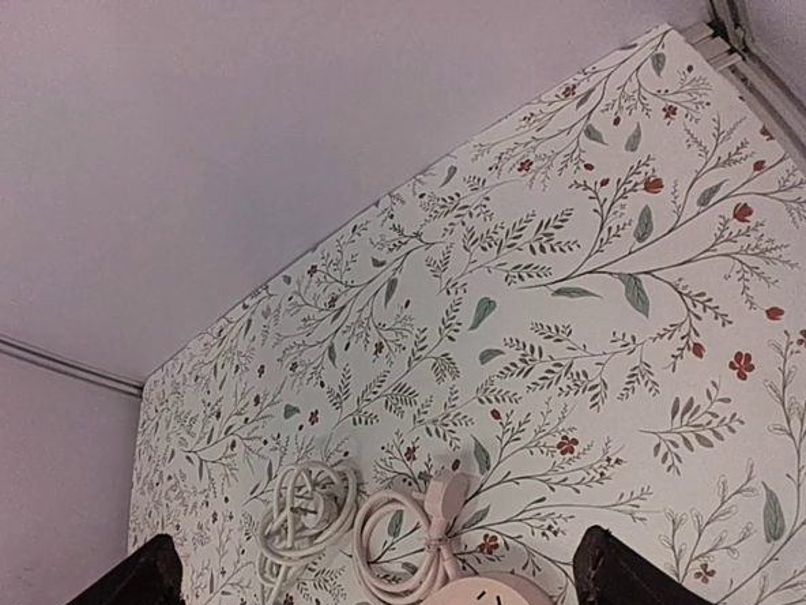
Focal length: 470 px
Operator: If the goal is clearance from the pink plug located at (447, 492), is the correct sideways move for the gripper right or left?
Robot: left
Operator: hey, in this photo is the pink plug located at (447, 492) on the left or right side of the white coil located at (302, 510)?
Robot: right
Operator: Does the white coil located at (302, 510) lie closer to the camera than the pink plug located at (447, 492), or farther from it?
Robot: farther
